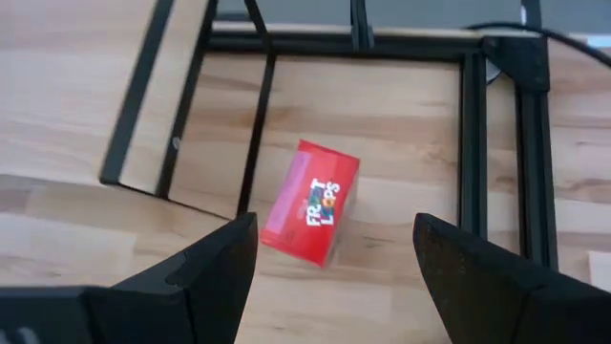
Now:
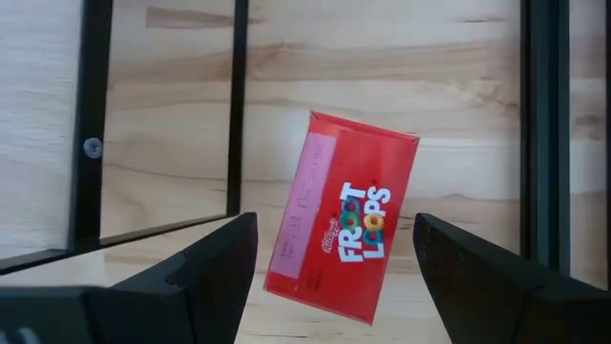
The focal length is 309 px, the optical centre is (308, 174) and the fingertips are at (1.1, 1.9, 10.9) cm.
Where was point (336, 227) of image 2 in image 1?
[306, 204]
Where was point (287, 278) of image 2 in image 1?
[274, 233]
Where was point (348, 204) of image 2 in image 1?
[315, 191]
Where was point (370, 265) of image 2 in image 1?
[324, 228]
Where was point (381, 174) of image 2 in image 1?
[335, 175]
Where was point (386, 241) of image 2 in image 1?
[335, 216]
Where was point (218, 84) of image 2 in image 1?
[243, 129]
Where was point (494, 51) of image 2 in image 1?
[440, 125]
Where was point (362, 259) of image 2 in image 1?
[319, 224]
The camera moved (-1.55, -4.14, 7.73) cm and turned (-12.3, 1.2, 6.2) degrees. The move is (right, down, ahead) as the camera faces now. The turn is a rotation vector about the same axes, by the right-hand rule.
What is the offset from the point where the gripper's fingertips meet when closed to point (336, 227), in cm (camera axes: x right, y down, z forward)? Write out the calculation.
Same point in image 1: (306, 204)
Lens distortion: small
Corrected for the turn = (306, 204) rotated by (12.3, -1.2, -6.2) degrees = (299, 138)
Shift in y = 138 - 227 = -89 px
Pixels from centre = 138 - 174 = -36 px
Depth = (focal length * move down - pixels from centre * move ahead) / shift = (309 * (-4.14) - (-36) * 7.73) / (-89) = (-1279.26 - (-278.28)) / (-89) = -1000.98 / (-89) = 11.2 cm
Right of the camera = (x - centre x) * depth / focal length = (336 - 308) * 11.2 / 309 = 1.0 cm
Down from the camera = (y - centre y) * depth / focal length = (227 - 174) * 11.2 / 309 = 1.9 cm
Offset = (right, down, depth) - fingertips = (1.0, 1.9, 11.2) - (1.1, 1.9, 10.9) = (-0.1, 0.0, 0.3) cm
Between the fingers? yes
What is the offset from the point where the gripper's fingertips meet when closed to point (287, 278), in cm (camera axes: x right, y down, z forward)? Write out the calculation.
Same point in image 1: (274, 233)
Lens distortion: small
Corrected for the turn = (274, 233) rotated by (12.3, -1.2, -6.2) degrees = (271, 170)
Shift in y = 170 - 278 = -108 px
Pixels from centre = 170 - 174 = -4 px
Depth = (focal length * move down - pixels from centre * move ahead) / shift = (309 * (-4.14) - (-4) * 7.73) / (-108) = (-1279.26 - (-30.92)) / (-108) = -1248.34 / (-108) = 11.6 cm
Right of the camera = (x - centre x) * depth / focal length = (287 - 308) * 11.6 / 309 = -0.8 cm
Down from the camera = (y - centre y) * depth / focal length = (278 - 174) * 11.6 / 309 = 3.9 cm
Offset = (right, down, depth) - fingertips = (-0.8, 3.9, 11.6) - (1.1, 1.9, 10.9) = (-1.9, 2.0, 0.7) cm
Between the fingers? no
